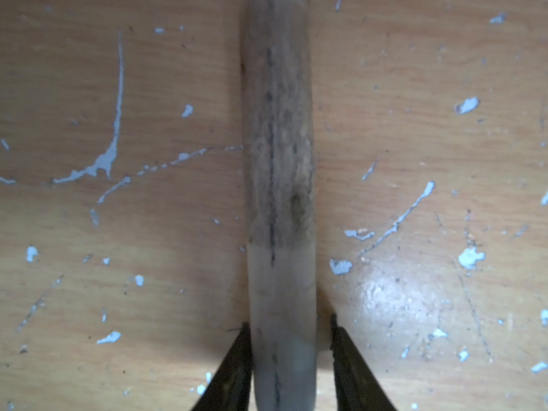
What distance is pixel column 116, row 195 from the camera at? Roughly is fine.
10 centimetres
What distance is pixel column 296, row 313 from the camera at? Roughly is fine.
8 centimetres
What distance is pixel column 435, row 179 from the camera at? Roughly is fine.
8 centimetres
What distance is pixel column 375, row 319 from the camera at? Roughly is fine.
9 centimetres
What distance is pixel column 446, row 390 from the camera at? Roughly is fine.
10 centimetres
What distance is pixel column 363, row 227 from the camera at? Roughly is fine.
9 centimetres
